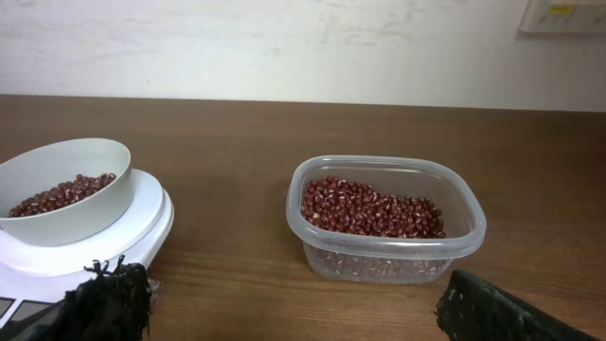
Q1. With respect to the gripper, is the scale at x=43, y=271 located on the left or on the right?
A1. Left, as far as I can tell.

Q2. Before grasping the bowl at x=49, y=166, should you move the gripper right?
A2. No.

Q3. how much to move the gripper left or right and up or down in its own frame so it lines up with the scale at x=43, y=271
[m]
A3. You'd move 0.213 metres to the left and 0.109 metres down.

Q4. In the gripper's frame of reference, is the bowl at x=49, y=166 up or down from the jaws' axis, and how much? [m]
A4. The TCP, moving up or down in the end effector's frame to center on the bowl at x=49, y=166, needs to go 0.054 metres down.

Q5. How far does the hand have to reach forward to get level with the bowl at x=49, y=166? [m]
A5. That'd be 0.209 metres.

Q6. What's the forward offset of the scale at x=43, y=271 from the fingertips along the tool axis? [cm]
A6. The scale at x=43, y=271 is 12.0 centimetres ahead.

